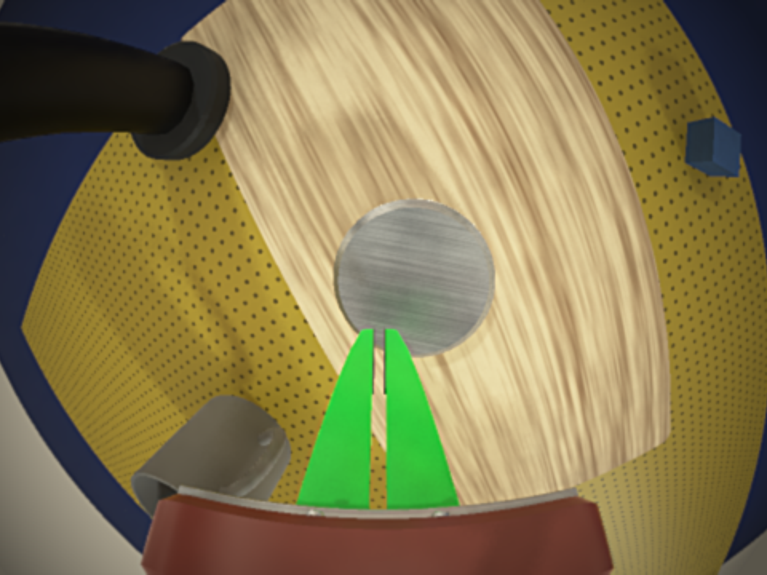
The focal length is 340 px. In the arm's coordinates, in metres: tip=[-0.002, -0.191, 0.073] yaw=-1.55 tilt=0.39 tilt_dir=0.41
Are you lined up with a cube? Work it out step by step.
Cube: at (713, 147)
Spot straight below the gripper: (383, 321)
Offset right in the image ~ 0.202 m
Offset up in the image ~ 0.115 m
Image right, in the arm's axes = (cos(yaw), sin(yaw)) = (cos(-1.55), sin(-1.55)) = (0.021, -1.000)
Image up, in the arm's axes = (-sin(yaw), cos(yaw)) = (1.000, 0.021)
Move = offset right * image right + offset up * image up = 0.202 * (0.021, -1.000) + 0.115 * (1.000, 0.021) = (0.119, -0.200) m
Target = tip + move = (-0.002, -0.191) + (0.119, -0.200) = (0.117, -0.391) m
Length of the move = sqrt(0.119**2 + (-0.200)**2) = 0.233 m
Lined up (within 0.02 m)? 0.233 >= 0.02, so no
